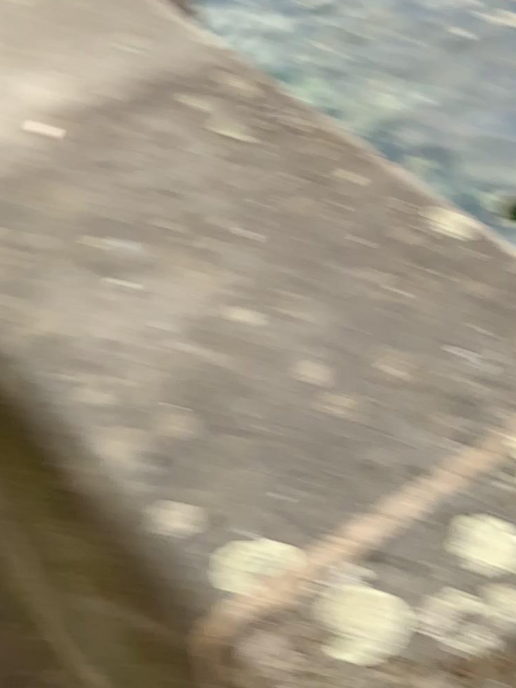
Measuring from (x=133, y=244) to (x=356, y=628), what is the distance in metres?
0.46

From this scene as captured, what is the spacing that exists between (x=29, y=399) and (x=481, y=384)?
0.36 metres

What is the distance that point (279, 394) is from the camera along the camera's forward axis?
2.86 ft

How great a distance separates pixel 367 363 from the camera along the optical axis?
0.89 metres

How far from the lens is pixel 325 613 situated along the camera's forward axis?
723mm

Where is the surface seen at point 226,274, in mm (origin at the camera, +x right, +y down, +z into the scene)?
(-27, -59, 986)

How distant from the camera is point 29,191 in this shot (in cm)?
110

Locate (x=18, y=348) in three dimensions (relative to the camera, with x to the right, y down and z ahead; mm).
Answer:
(-196, 4, 935)

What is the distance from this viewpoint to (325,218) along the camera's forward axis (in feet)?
3.39

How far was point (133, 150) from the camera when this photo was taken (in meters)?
1.14

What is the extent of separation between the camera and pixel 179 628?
0.76m

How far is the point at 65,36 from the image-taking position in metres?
1.32

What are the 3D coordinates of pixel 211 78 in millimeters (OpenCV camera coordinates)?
(-49, -286, 1240)

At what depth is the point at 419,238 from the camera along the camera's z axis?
100cm
